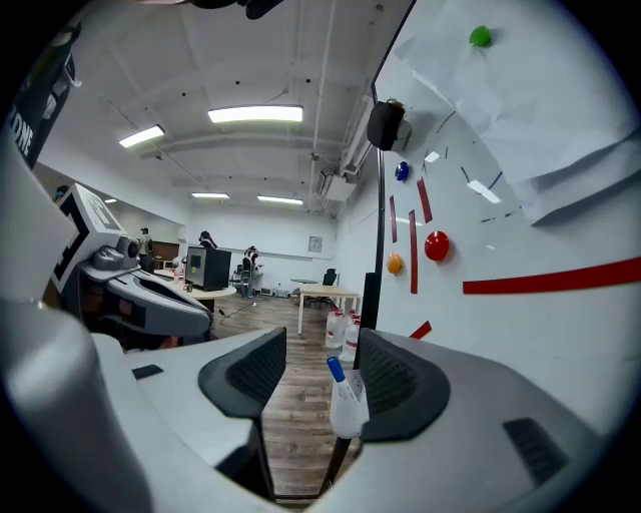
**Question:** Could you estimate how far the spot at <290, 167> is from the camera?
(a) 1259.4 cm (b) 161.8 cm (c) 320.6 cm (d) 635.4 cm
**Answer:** c

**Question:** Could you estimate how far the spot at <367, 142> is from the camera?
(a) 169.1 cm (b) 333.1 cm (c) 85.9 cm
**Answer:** a

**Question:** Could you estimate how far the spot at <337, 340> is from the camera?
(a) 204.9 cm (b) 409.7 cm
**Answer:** a

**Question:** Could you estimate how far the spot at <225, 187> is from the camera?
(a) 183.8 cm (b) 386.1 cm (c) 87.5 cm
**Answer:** b

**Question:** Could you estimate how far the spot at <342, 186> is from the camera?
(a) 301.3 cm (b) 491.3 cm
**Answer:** a

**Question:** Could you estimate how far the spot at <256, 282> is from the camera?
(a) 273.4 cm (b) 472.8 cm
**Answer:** b

